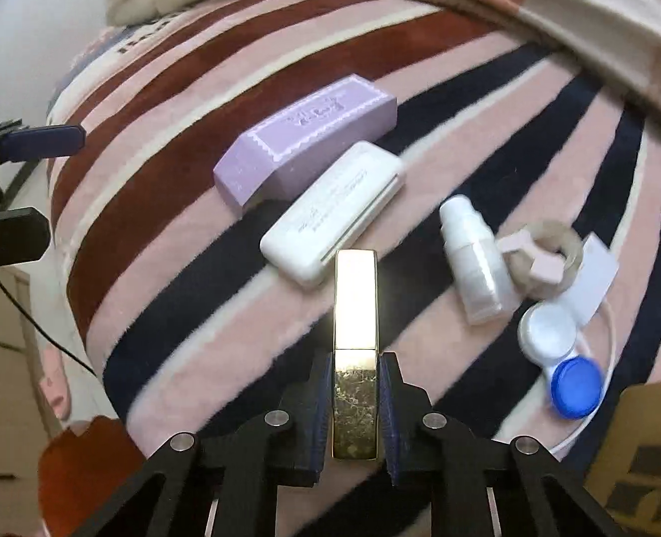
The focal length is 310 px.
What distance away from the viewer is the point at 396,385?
0.314 ft

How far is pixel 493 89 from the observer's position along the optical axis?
189mm

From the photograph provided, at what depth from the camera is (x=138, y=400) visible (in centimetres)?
13.1

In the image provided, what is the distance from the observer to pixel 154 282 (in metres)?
0.152

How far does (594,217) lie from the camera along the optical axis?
13.8 centimetres

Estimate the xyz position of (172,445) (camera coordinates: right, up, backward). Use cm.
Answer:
(-4.3, -4.7, -6.5)

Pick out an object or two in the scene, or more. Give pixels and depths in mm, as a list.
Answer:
- striped fleece blanket (190, 332): 140 mm
- flat white plastic case (335, 211): 140 mm
- shiny gold rectangular metal case (355, 341): 118 mm

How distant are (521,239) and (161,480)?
6.44 inches

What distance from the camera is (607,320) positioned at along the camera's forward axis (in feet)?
0.376

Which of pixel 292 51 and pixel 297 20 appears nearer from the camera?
pixel 292 51

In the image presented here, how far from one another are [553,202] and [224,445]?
0.651 feet

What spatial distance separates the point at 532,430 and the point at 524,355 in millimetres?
36

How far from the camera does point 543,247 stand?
0.128m

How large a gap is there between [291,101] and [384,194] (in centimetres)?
11.0

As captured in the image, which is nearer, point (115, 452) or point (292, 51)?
point (115, 452)

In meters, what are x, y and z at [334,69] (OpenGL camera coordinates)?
(0.001, 0.156, -0.207)

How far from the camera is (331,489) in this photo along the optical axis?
0.352ft
